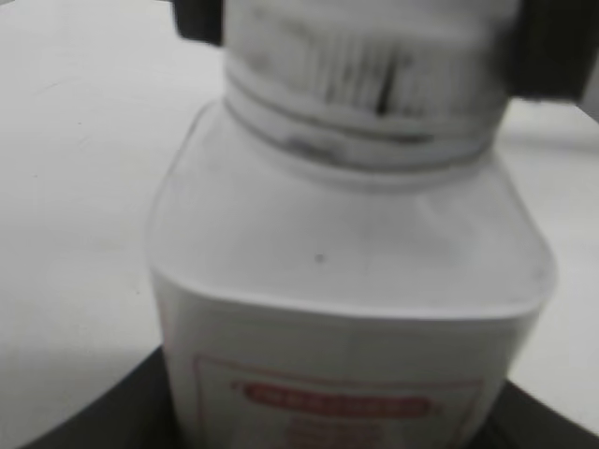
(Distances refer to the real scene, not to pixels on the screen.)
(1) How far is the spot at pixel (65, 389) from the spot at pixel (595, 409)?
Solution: about 17.3 cm
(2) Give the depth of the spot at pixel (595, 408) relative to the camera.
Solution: about 16.0 cm
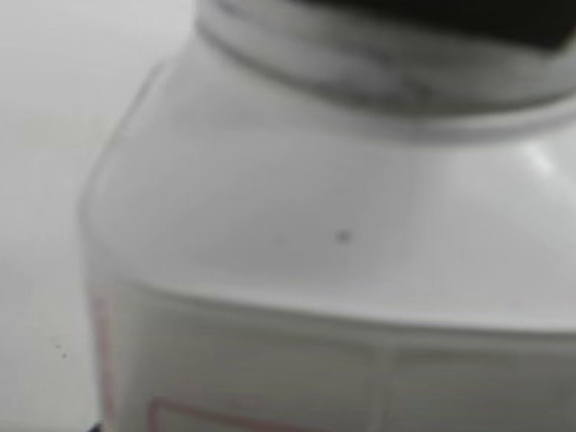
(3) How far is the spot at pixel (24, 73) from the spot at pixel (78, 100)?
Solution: about 3.1 cm
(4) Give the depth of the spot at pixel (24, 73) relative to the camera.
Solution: about 30.1 cm
